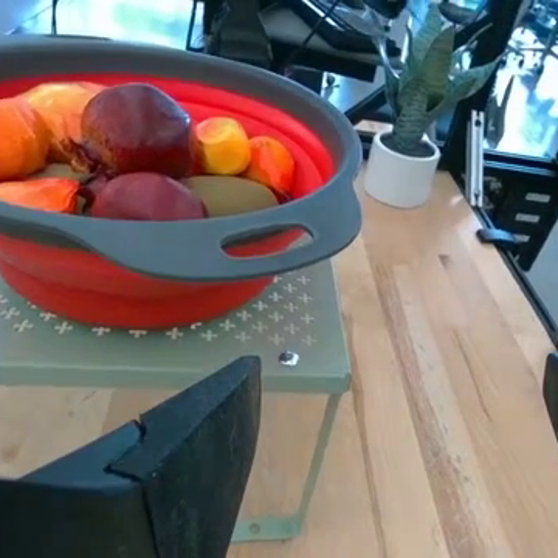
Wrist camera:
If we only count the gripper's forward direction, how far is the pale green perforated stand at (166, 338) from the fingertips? 11.2 centimeters
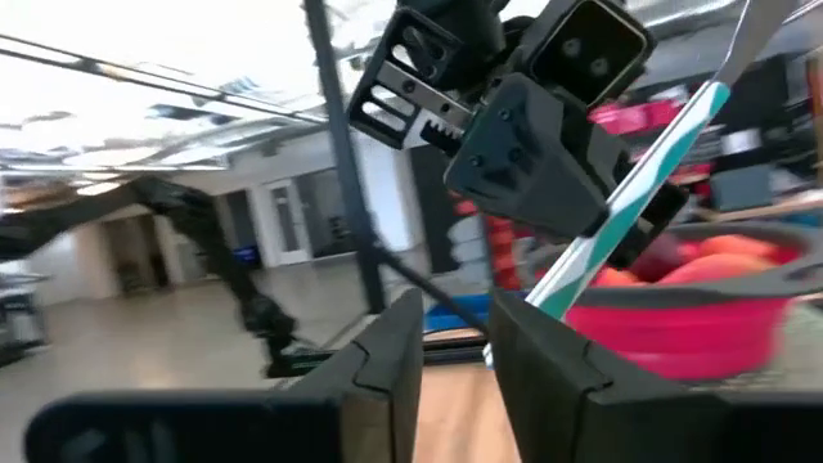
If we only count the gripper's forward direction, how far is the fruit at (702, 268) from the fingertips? 15.5 centimeters
